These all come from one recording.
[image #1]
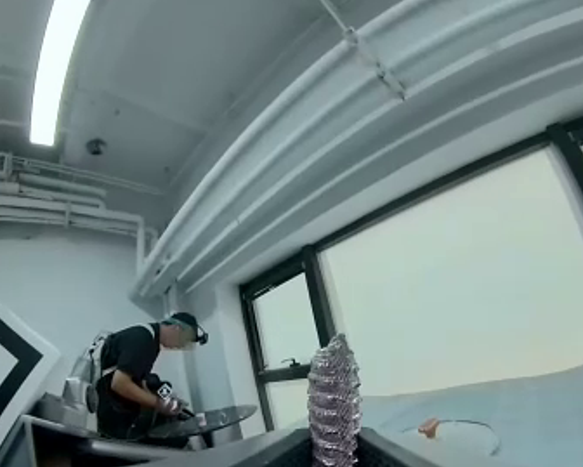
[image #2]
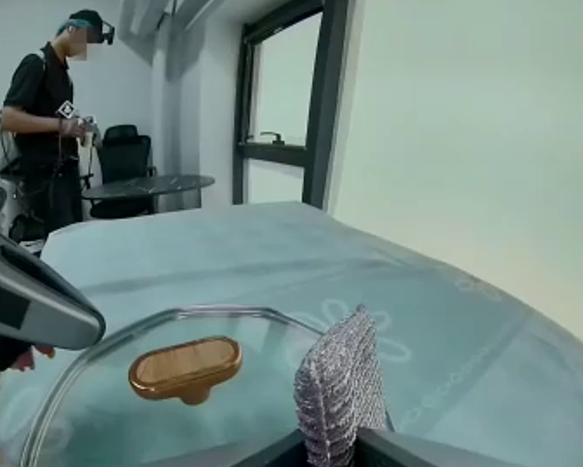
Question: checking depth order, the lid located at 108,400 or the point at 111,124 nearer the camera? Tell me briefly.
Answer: It's the lid located at 108,400.

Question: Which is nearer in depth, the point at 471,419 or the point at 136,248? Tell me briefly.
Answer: The point at 471,419 is closer.

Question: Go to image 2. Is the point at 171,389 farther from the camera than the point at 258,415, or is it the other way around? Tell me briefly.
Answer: The farther one is the point at 258,415.

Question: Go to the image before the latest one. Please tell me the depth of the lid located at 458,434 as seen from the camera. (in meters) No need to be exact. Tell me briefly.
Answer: It's about 0.4 m away.

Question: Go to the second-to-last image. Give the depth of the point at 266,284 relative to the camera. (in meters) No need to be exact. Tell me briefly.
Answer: Approximately 2.3 m.

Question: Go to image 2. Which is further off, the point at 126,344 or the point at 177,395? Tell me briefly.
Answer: The point at 126,344 is further away.

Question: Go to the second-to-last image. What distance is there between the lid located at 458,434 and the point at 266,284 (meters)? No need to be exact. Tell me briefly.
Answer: Straight line: 2.0 m.

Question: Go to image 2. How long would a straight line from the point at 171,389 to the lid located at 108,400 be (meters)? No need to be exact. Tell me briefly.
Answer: 0.1 m

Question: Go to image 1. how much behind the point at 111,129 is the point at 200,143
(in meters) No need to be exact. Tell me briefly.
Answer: It's 0.4 m deeper.

